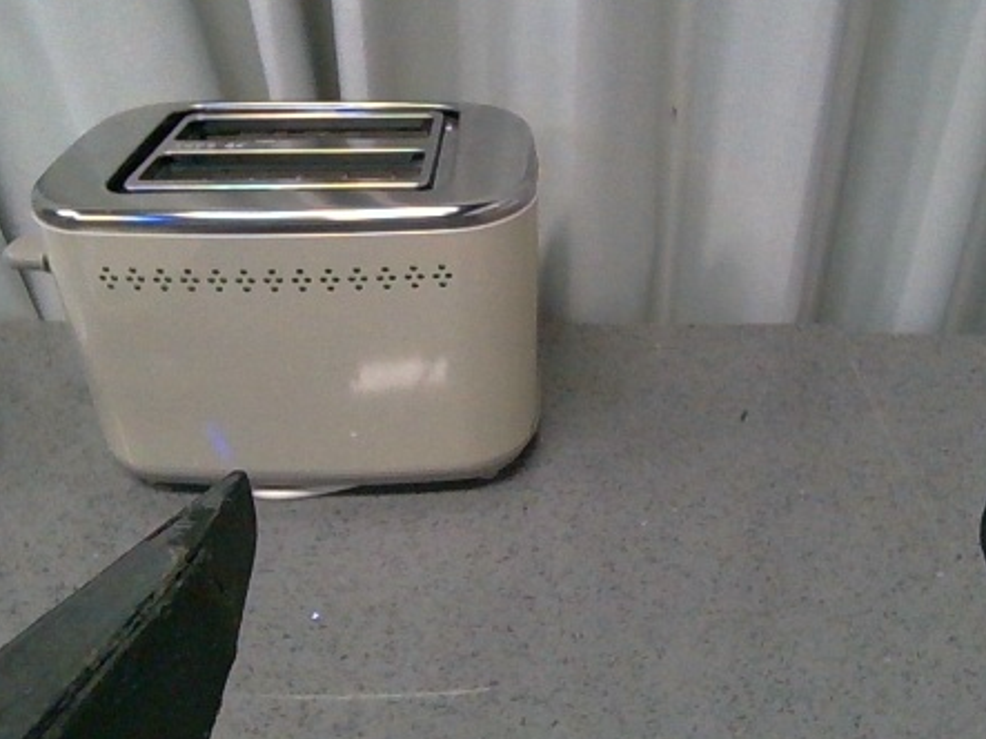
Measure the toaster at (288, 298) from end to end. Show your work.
Physical size ≈ 23.5 cm
Endpoints: (61, 298), (535, 298)
Size in the image = 535 - 61 = 474 px
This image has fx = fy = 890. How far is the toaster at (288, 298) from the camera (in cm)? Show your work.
Depth = focal length × physical size / size in the image = 890 × 23.5 / 474 = 44.1 cm
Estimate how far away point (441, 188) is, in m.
0.42
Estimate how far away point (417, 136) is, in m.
0.49
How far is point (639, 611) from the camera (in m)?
0.43
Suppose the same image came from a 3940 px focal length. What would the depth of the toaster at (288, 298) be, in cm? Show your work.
Depth = focal length × physical size / size in the image = 3940 × 23.5 / 474 = 195.3 cm
